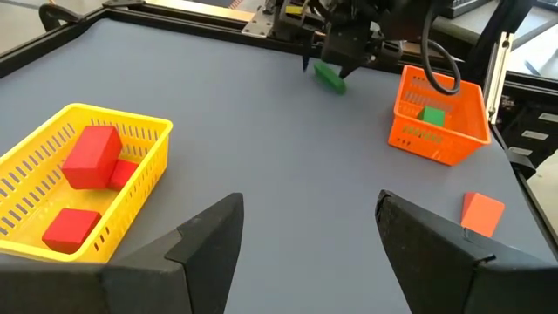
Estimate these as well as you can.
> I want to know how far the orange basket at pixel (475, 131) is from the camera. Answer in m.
About 0.364 m
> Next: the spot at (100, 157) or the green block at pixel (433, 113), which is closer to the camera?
The spot at (100, 157)
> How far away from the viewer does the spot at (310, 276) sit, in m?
About 0.255 m
